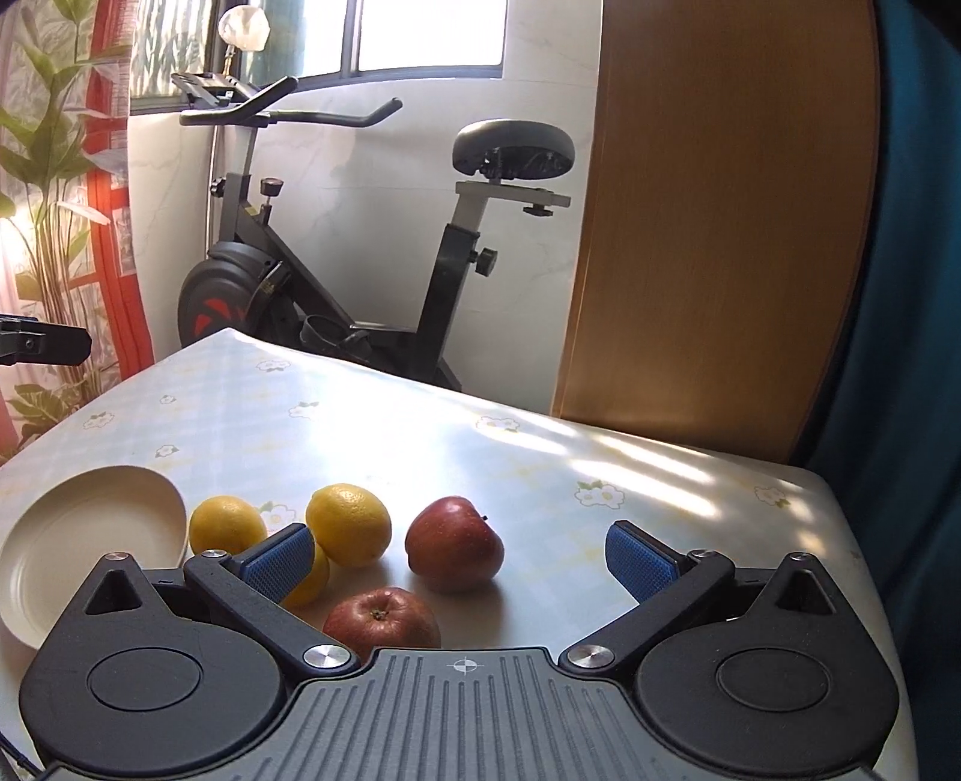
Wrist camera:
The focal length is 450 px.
Planning a pinch grasp on the red apple @ (x=451, y=546): how wide is it? (in meters) Tell me briefly.
=> That'd be about 0.057 metres.
From this vantage point, how far off is the exercise bike? (in meters) Tell me briefly.
=> Looks like 0.961 metres.
Find the real distance, not the image one, between the exercise bike @ (x=251, y=286) and the red apple @ (x=451, y=546). (in meters) Tell me briefly.
=> It comes to 0.949 metres.
